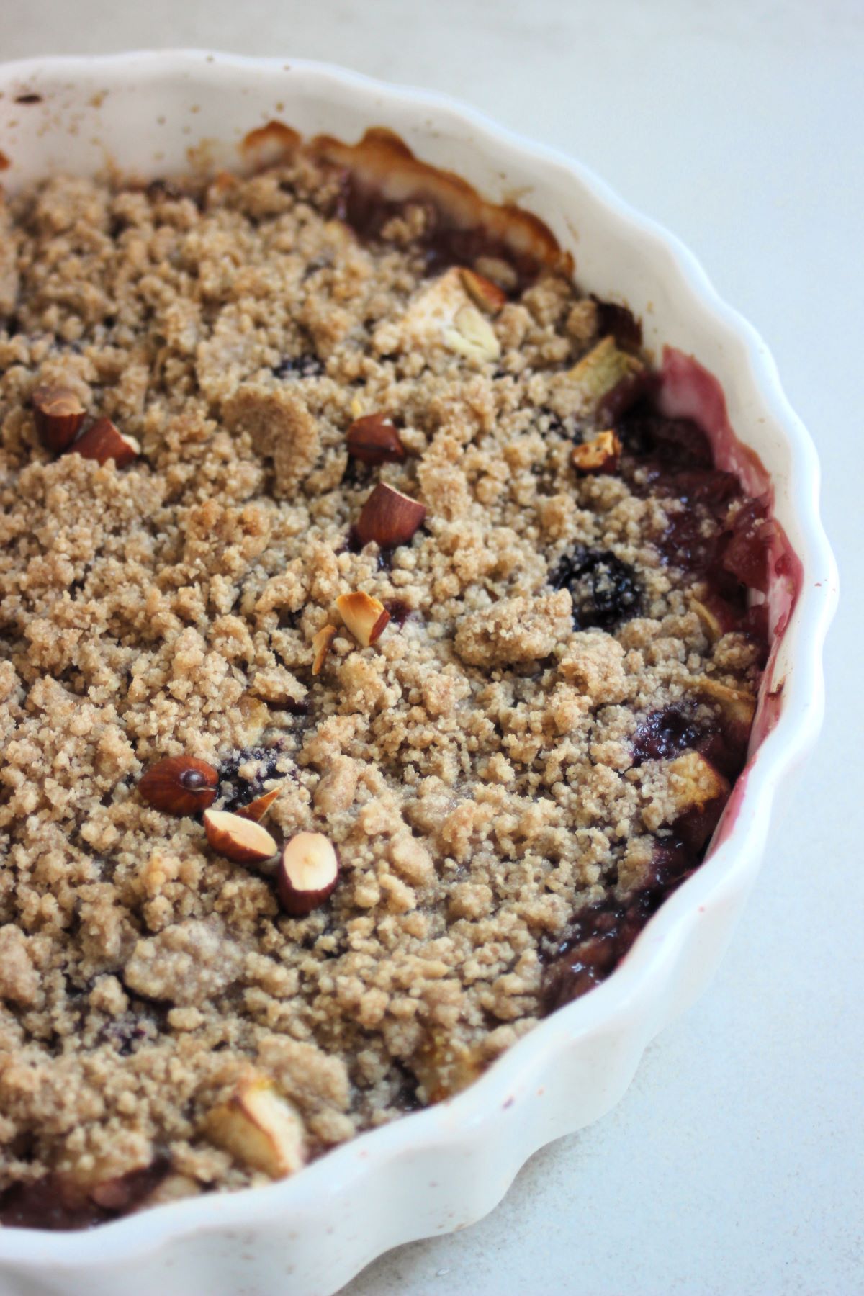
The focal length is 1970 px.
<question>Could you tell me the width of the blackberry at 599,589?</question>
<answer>0.017m</answer>
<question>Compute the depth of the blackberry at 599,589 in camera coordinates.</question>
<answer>Roughly 0.425m.</answer>
